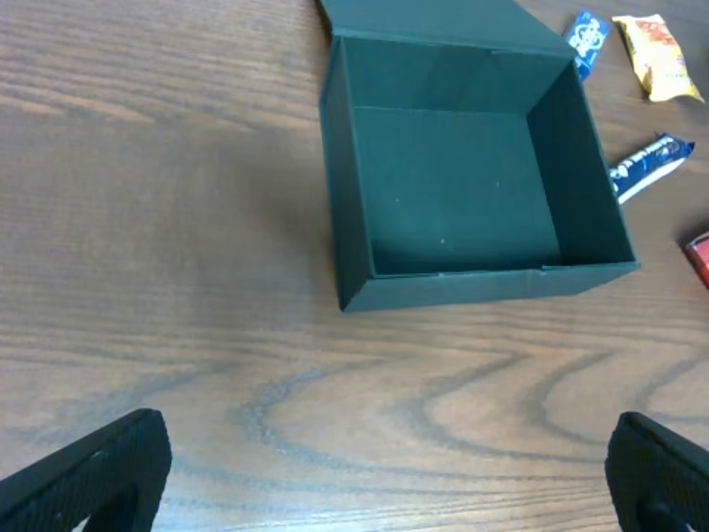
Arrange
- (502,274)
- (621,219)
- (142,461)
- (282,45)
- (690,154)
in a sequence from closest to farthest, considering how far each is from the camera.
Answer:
(142,461)
(502,274)
(621,219)
(282,45)
(690,154)

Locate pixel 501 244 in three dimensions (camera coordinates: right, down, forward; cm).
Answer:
(12.4, -1.8, 39.7)

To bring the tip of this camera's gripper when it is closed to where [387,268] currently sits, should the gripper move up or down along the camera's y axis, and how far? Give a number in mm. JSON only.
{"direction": "up", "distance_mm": 32}

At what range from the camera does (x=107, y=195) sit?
34.6cm

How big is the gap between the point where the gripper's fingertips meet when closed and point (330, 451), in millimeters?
243

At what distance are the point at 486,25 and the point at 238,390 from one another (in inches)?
13.45

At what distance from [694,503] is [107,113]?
16.06 inches

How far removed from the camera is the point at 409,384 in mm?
344

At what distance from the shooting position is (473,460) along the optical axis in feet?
1.100

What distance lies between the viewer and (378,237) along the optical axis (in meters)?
0.376

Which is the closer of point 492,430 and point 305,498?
point 305,498

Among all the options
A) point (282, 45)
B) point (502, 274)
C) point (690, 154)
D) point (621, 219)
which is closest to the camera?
point (502, 274)

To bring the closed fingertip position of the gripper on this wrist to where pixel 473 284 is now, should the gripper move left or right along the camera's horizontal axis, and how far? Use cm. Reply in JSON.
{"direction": "right", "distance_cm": 7.4}

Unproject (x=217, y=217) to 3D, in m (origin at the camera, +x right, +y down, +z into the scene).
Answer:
(-0.099, -0.035, 0.357)

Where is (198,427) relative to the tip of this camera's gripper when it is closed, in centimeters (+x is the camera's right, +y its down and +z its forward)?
(-10.4, 6.9, 21.4)

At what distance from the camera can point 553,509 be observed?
1.099 feet

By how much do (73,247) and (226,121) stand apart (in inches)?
5.67

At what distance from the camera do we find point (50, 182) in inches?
13.44

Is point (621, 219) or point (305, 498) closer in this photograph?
point (305, 498)

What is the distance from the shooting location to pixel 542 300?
38.9cm

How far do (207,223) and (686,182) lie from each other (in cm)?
46.3

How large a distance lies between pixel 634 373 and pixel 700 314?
0.101 metres

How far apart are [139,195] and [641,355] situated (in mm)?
418

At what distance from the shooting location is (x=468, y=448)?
1.107 feet

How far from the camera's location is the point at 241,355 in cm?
32.9

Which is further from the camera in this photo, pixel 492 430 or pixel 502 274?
pixel 492 430

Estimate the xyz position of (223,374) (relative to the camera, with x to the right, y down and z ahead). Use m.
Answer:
(-0.086, 0.072, 0.323)
